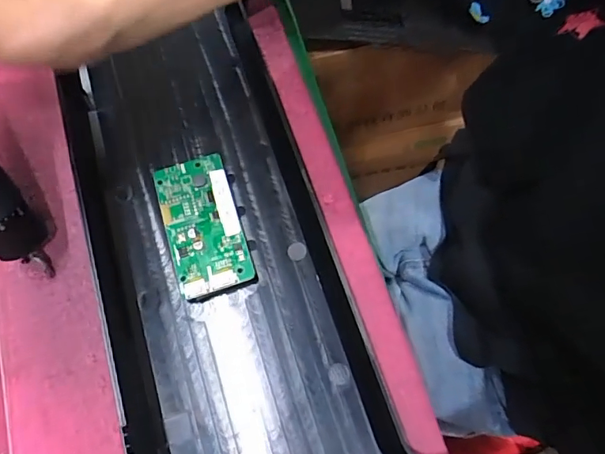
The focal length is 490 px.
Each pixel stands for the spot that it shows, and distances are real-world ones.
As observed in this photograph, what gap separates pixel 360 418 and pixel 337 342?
0.046m

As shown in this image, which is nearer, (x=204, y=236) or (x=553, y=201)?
(x=204, y=236)

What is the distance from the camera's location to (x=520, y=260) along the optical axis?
0.405 metres

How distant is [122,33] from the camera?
0.267 m

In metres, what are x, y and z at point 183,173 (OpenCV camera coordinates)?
(-0.082, -0.037, 0.336)

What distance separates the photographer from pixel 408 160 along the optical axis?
100.7 cm

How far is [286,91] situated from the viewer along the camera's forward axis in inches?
14.59

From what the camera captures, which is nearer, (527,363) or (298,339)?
(298,339)

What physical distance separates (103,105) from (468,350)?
36.9 centimetres

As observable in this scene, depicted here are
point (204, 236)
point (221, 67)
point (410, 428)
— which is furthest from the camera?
point (221, 67)

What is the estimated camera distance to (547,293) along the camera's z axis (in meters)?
0.382

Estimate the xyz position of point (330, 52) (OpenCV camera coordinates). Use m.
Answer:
(0.039, -0.246, 0.686)

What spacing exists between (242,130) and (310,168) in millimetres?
58

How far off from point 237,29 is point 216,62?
0.035 m

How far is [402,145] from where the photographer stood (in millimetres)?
968

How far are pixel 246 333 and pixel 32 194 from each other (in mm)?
184

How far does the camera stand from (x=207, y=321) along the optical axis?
0.309 meters

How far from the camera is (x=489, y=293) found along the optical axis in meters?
0.441

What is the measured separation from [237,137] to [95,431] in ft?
0.694

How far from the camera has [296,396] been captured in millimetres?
292

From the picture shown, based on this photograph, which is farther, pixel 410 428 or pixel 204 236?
pixel 204 236

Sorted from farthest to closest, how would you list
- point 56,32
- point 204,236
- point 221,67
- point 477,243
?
point 477,243
point 221,67
point 204,236
point 56,32

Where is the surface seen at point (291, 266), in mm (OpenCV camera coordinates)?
(-7, 26, 319)
